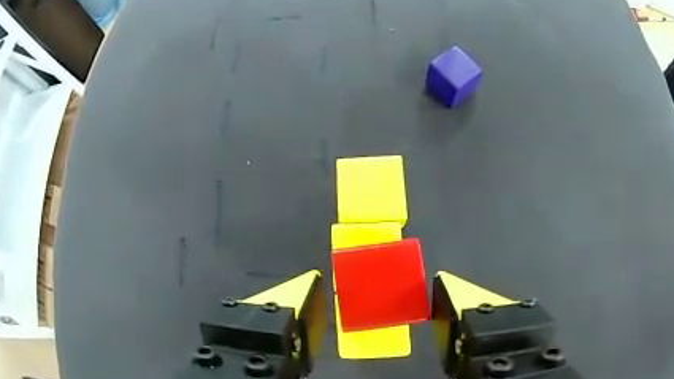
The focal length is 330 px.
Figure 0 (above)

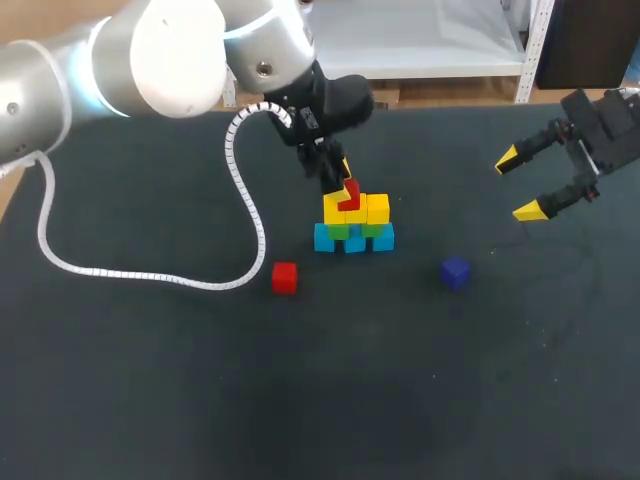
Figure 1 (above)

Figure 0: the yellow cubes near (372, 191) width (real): 3.0 centimetres
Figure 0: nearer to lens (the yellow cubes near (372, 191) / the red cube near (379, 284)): the red cube
